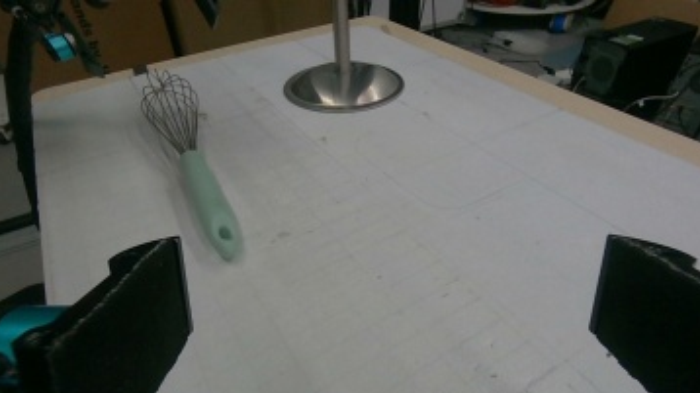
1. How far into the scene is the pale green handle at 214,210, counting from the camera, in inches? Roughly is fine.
12 in.
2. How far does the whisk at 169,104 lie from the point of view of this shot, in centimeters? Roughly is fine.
51 cm.
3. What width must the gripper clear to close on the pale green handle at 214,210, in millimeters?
23 mm.
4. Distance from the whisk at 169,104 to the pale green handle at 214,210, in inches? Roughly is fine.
10 in.
